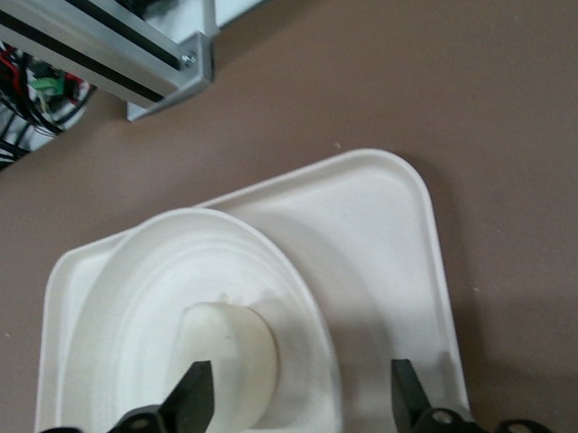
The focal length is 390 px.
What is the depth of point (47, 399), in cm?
28.4
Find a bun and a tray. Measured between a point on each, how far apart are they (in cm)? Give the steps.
Bun: pixel (228, 354), depth ≈ 17.5 cm
Tray: pixel (391, 215), depth ≈ 18.1 cm
Gap across the image ≈ 9.7 cm
Depth gap = 18.1 − 17.5 = 0.6 cm
Straight-line distance = √(gap across the image² + depth gap²) = √(9.7² + 0.6²) = 9.7 cm
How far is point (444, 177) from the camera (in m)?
0.175
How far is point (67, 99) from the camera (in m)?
0.373
